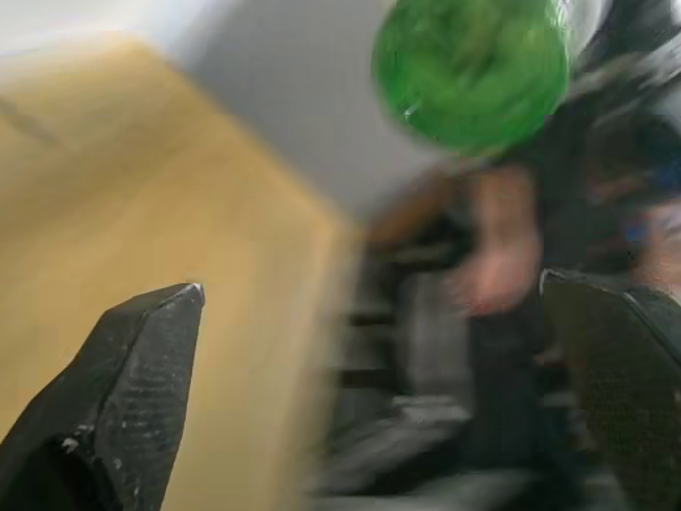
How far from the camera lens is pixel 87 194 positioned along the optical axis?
13.48 inches

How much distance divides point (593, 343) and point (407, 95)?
0.074 metres

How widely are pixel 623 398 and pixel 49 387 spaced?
0.080m

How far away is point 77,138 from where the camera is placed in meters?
0.367

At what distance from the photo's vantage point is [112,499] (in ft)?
0.204

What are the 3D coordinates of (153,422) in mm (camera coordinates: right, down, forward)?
(-26, 24, 73)

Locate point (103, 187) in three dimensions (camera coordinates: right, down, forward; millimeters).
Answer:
(-164, -47, 357)

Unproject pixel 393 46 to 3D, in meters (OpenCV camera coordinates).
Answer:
(0.013, -0.050, 0.126)

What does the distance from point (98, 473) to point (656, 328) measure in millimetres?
75

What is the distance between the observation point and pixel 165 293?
0.091m

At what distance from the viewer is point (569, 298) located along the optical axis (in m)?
0.096

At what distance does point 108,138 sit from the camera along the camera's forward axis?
39.3 cm

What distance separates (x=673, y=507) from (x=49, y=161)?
0.369 metres

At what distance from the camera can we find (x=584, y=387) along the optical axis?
0.086 meters

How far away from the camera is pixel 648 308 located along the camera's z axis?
7.7cm

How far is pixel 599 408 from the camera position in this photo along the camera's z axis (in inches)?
3.17
